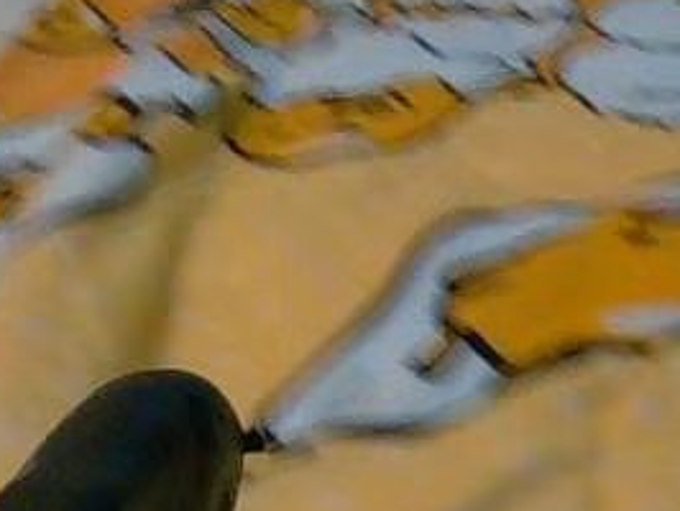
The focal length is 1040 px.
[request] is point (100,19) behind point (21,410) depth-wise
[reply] Yes
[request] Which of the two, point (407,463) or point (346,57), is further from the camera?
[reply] Point (346,57)
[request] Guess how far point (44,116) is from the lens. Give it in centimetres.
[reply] 61.4 cm
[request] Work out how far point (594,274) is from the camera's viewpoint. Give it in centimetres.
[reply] 40.1 cm
